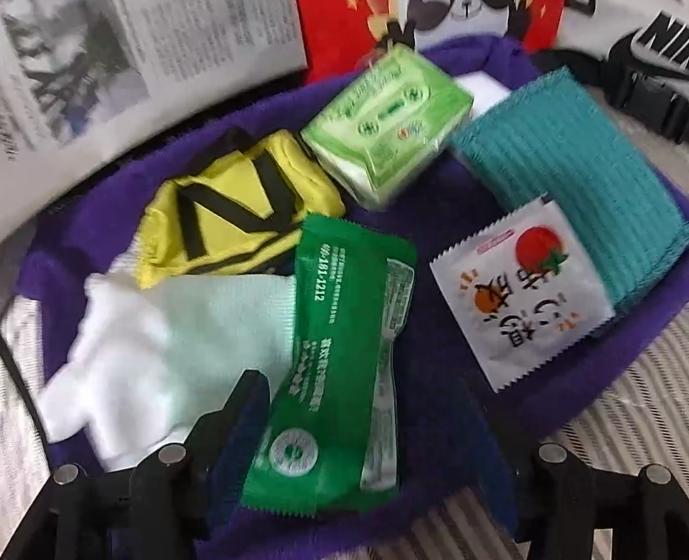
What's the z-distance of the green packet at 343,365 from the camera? It's about 14.1 cm away.
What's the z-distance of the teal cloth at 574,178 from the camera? It's about 14.9 cm away.
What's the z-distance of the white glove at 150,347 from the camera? It's about 11.3 cm away.
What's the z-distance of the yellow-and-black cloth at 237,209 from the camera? It's about 18.8 cm away.
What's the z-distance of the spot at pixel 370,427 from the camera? It's about 13.3 cm away.
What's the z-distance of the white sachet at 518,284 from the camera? It's about 14.6 cm away.
